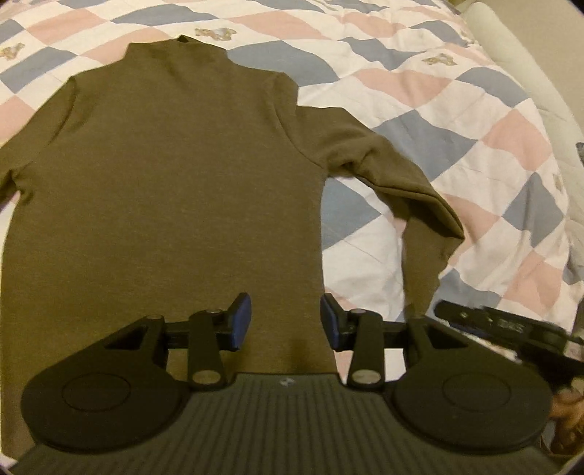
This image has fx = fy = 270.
Question: How far is the olive sweater at x=164, y=175 from me, looking through this camera (m)? Number only.
Answer: 0.262

Question: Let me check the distance from the checked quilt at x=420, y=84 to the olive sweater at x=164, y=175. (in m) Number only.
Answer: 0.474

Question: Tell me which of the checked quilt at x=420, y=84 and the point at x=242, y=118 sits nearer to the lens.
Answer: point at x=242, y=118

